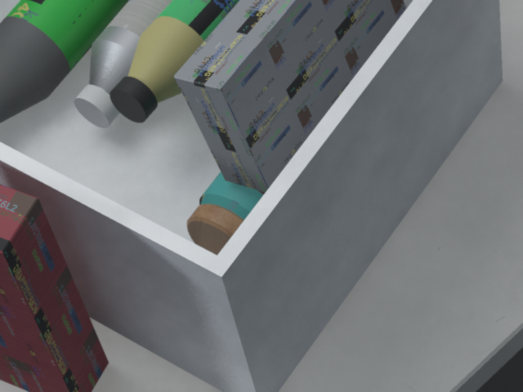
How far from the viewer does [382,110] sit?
3.670ft

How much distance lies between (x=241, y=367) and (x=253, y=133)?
0.473ft

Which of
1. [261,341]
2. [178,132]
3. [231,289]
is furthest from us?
[178,132]

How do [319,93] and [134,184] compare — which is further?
[134,184]

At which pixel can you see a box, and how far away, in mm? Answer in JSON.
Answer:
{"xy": [277, 77], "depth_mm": 1136}

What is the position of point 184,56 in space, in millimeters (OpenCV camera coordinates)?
(-51, -92, 1215)

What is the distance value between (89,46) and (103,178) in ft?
0.341

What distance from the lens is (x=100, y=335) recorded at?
121.4 centimetres

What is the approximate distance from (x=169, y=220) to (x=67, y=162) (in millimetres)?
92

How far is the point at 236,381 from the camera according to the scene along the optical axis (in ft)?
3.759

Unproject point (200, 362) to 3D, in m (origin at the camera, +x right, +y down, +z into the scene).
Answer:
(-0.038, 0.105, 1.157)

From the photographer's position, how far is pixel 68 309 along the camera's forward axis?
111.9cm

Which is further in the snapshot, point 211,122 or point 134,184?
point 134,184

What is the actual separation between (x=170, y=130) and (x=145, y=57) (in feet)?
0.297

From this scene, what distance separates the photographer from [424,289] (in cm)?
120.0

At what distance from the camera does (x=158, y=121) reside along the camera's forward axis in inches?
51.14

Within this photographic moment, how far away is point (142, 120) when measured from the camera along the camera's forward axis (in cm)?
121.7

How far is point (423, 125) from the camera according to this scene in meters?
1.189
